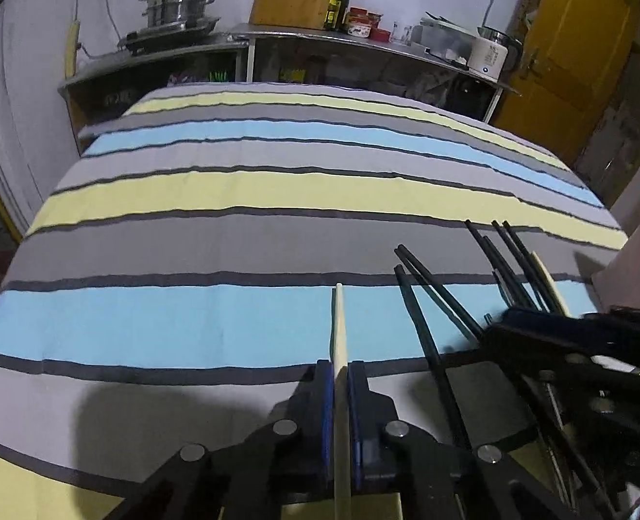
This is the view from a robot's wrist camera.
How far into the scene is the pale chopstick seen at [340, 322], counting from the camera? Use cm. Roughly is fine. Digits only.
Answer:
14
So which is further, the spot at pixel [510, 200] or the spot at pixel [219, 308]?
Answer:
spot at pixel [510, 200]
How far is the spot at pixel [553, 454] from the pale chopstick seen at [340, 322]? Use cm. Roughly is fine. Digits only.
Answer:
14
